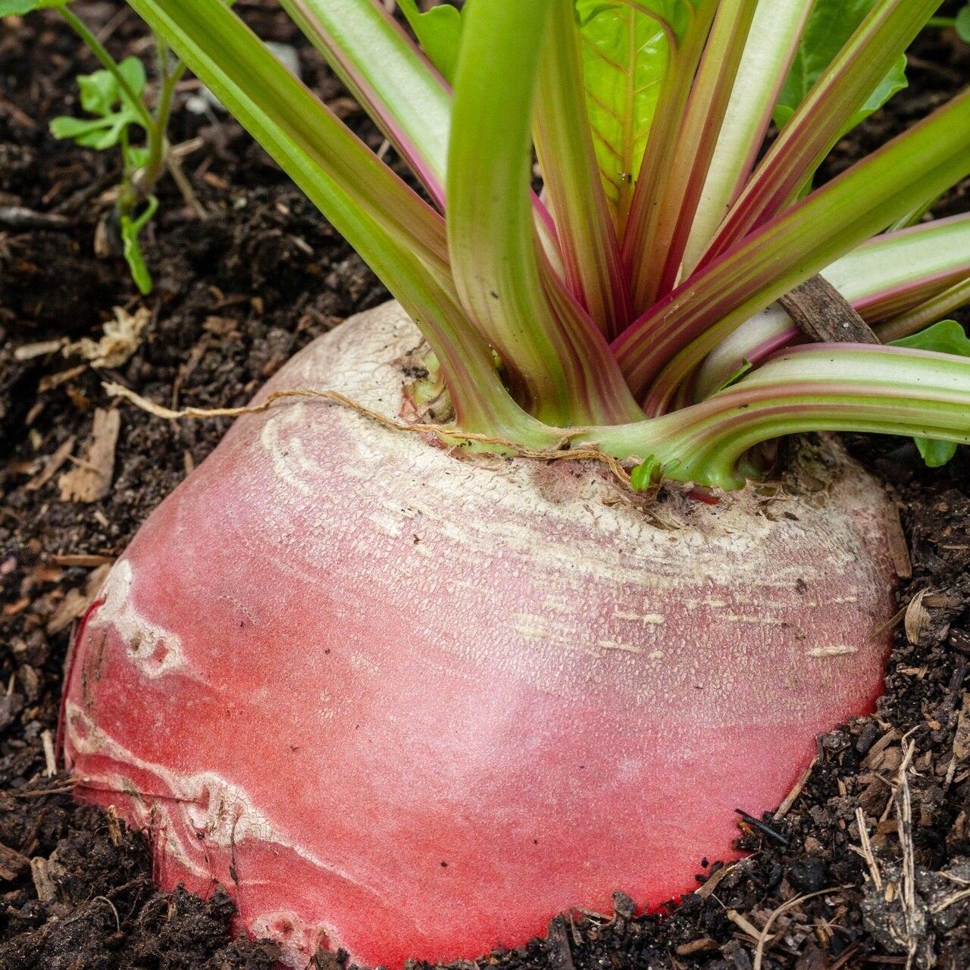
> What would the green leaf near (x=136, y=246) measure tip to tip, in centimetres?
1.8 cm
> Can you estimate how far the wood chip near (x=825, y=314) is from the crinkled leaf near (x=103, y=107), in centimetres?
15.6 cm
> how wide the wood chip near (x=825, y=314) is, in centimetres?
0.8 cm
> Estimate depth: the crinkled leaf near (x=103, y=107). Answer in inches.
12.8 in
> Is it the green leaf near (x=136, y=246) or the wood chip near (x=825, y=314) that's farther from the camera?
the green leaf
